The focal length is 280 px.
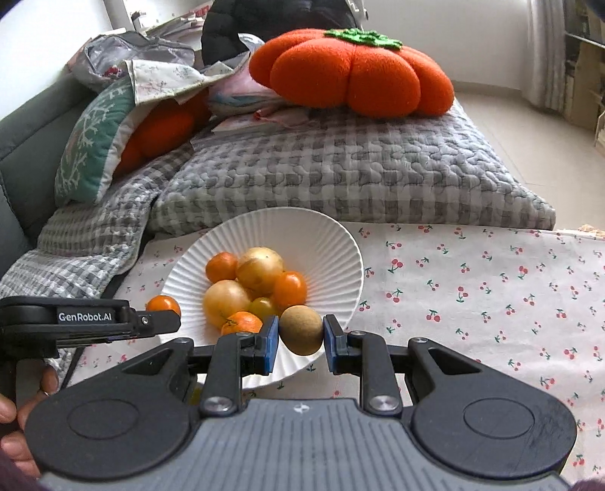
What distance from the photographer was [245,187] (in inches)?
14.17

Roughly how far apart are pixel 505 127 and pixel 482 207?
4.912ft

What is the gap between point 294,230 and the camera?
308mm

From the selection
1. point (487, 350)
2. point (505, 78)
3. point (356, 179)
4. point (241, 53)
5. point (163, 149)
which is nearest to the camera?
point (487, 350)

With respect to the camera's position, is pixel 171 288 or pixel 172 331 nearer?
pixel 172 331

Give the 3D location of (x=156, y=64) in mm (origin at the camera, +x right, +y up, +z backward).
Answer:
(-318, 424, -452)

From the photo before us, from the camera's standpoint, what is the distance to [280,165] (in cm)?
35.6

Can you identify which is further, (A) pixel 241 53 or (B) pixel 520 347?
(A) pixel 241 53

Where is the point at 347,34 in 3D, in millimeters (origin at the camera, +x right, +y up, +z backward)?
(83, 399, -383)

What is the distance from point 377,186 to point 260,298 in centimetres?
18.4

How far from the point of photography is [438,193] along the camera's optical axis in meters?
0.293

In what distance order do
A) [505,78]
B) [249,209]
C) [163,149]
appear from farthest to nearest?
[505,78]
[163,149]
[249,209]

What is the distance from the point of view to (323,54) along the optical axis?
1.049ft

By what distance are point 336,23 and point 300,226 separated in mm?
796

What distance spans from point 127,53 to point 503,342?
1229 mm

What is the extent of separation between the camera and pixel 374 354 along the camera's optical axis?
0.267 feet

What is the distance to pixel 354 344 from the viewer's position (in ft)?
0.329

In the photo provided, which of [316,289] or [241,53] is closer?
[316,289]

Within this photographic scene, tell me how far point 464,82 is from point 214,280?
2.296 metres

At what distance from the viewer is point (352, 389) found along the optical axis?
0.682 feet

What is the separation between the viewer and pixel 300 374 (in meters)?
0.229

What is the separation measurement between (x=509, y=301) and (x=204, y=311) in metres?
0.300

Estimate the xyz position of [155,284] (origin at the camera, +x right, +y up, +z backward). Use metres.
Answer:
(-0.199, -0.039, -0.350)
